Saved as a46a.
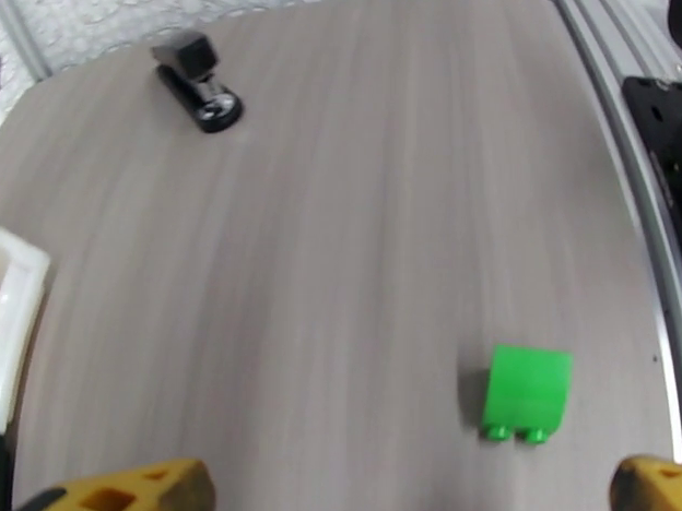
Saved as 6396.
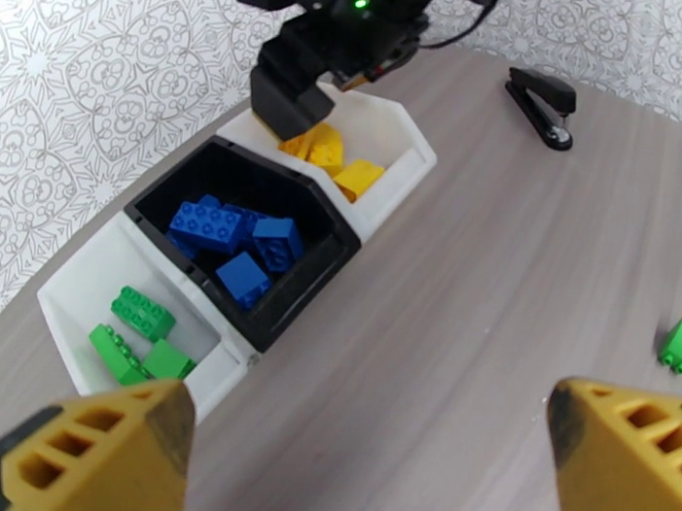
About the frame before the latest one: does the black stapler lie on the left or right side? Left
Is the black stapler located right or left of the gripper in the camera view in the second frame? Right
